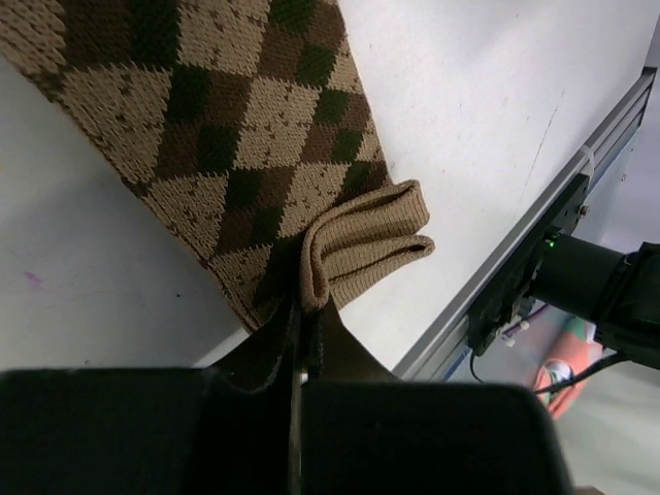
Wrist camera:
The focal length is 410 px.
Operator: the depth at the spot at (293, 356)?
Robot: About 87 millimetres
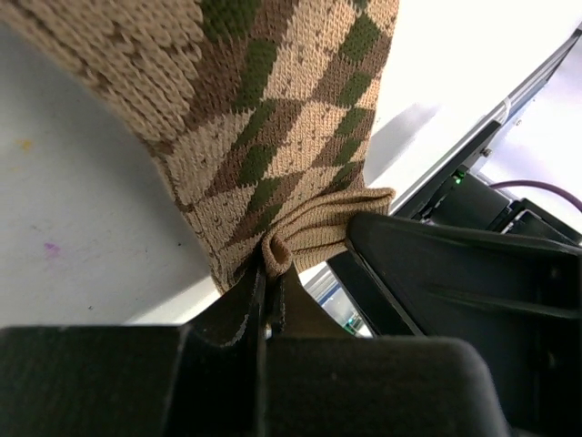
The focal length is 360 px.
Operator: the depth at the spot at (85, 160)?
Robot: About 66 millimetres
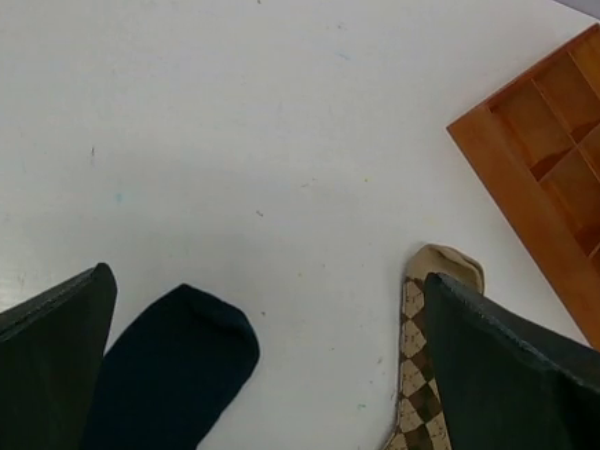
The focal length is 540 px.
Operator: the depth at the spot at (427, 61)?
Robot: About 540 millimetres
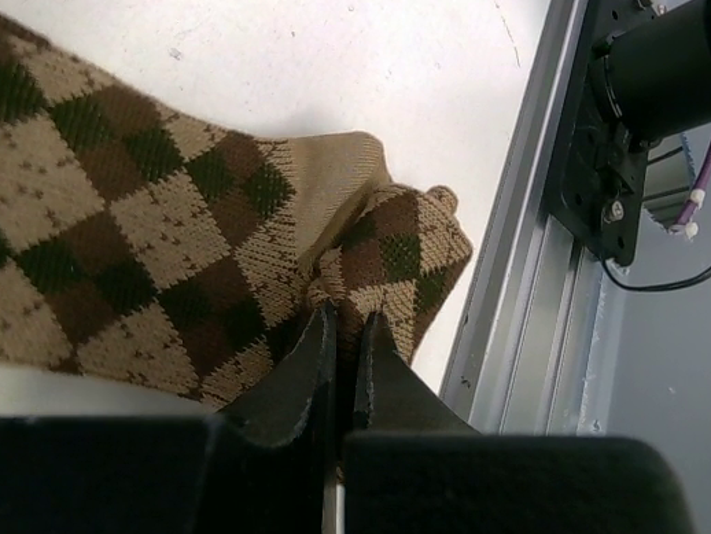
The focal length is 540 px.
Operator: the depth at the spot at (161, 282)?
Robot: About 142 millimetres
